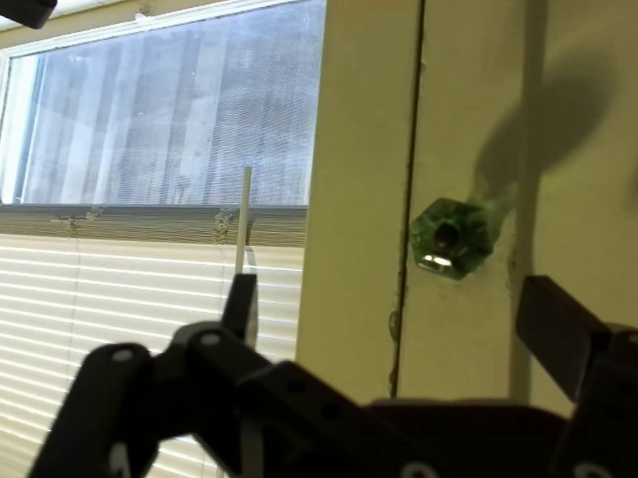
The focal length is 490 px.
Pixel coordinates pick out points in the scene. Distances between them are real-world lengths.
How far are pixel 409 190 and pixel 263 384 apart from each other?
0.136 m

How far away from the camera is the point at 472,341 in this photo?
0.622 feet

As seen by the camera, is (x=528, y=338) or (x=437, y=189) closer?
(x=528, y=338)

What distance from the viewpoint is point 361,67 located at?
8.74 inches

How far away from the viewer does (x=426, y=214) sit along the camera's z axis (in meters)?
0.177

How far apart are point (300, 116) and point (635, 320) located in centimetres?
51.9

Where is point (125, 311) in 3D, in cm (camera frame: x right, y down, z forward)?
(-26.7, 9.9, 65.9)

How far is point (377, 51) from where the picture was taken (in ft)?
0.722

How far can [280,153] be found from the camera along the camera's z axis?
64.2 cm

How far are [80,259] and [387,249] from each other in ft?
2.063

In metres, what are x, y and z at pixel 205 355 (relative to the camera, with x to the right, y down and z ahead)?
(-0.025, 0.026, 0.108)

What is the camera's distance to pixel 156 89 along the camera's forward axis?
74.9cm

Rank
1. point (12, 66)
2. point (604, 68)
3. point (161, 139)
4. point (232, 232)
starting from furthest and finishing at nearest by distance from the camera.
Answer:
point (12, 66) > point (161, 139) > point (232, 232) > point (604, 68)

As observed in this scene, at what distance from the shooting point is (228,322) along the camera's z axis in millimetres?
124

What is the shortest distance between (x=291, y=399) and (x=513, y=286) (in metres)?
0.127

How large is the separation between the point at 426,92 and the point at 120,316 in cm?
57.9

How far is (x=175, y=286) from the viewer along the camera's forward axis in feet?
2.068

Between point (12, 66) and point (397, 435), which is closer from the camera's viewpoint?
point (397, 435)

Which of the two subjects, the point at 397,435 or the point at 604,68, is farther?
the point at 604,68

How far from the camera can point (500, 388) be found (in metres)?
0.184

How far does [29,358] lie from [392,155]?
727 mm

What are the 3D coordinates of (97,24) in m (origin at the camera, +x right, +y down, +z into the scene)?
(-0.357, -0.346, 0.770)

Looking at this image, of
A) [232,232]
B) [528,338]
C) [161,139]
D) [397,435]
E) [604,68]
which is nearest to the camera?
[397,435]
